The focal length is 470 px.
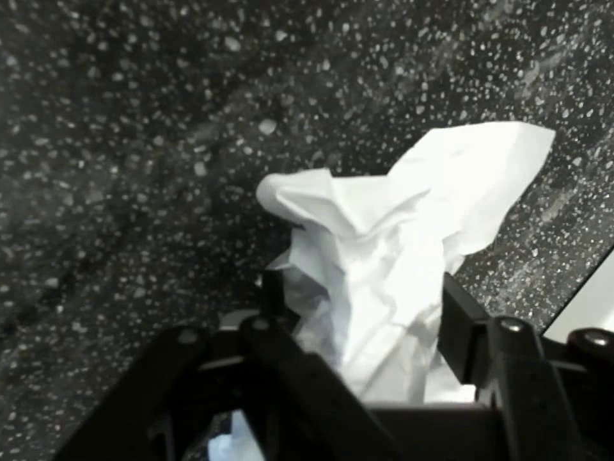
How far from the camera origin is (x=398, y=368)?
13.6 cm

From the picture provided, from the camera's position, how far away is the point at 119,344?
0.16 m

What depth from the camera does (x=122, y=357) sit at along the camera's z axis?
159 millimetres

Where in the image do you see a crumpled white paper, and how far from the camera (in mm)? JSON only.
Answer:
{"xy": [405, 224], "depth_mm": 142}

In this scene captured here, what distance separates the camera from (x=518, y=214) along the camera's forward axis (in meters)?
0.20

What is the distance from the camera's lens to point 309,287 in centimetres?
14.7

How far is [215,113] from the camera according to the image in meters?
0.14

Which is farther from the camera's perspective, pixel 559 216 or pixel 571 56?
pixel 559 216

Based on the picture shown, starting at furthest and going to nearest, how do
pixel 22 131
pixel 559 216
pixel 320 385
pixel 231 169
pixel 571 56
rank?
pixel 559 216 > pixel 571 56 > pixel 231 169 > pixel 22 131 > pixel 320 385

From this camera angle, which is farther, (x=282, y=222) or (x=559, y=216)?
(x=559, y=216)

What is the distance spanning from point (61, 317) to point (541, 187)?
7.39 inches

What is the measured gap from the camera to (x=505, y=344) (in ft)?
0.39

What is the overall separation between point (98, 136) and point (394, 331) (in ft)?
0.33

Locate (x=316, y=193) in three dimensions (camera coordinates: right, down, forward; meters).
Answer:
(0.003, -0.010, 0.130)

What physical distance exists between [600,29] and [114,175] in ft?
0.57

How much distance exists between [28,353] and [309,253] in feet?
0.32

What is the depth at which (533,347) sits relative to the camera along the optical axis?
0.12 meters

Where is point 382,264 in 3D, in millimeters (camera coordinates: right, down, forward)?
(21, 10, 136)
